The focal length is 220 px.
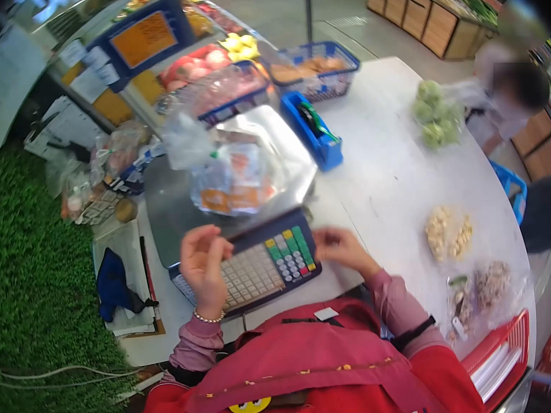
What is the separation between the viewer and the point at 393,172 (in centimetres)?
55.2

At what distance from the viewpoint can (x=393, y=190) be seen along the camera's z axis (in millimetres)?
536

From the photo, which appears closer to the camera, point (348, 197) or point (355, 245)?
point (355, 245)

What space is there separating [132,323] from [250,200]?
515mm

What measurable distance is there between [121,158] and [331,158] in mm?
545

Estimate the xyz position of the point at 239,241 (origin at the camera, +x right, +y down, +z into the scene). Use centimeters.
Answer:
(-6.4, 6.3, 39.4)

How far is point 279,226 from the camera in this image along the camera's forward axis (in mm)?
407

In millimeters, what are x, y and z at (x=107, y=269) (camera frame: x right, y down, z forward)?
(-519, 189, 521)

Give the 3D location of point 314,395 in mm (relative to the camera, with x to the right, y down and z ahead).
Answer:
(38, 170, 143)

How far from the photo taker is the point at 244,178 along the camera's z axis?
349mm

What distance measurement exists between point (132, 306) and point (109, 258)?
0.176 meters

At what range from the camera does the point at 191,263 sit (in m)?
0.293

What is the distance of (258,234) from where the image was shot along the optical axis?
1.311 feet

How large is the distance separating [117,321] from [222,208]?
524 mm

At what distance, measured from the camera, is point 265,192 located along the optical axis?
377 mm

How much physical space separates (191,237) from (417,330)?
1.382 feet

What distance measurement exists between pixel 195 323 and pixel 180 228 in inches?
7.59

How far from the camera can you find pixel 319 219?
0.527 m

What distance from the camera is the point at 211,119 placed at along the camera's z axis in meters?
0.530
